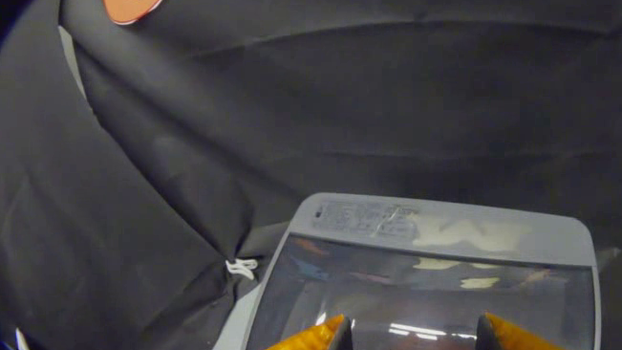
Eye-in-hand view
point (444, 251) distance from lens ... 0.265 m
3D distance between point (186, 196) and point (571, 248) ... 0.947 m
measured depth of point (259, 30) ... 0.480 m
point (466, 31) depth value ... 0.367 m
